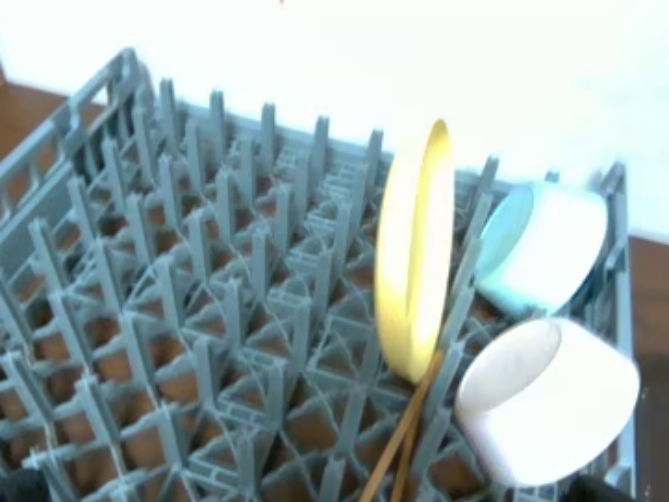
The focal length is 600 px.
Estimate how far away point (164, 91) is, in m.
0.61
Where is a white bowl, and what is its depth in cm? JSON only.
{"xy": [545, 399], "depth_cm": 34.3}
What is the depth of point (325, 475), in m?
0.39
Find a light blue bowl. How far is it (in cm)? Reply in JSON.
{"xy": [501, 236], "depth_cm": 47.1}
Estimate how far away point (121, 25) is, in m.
0.62
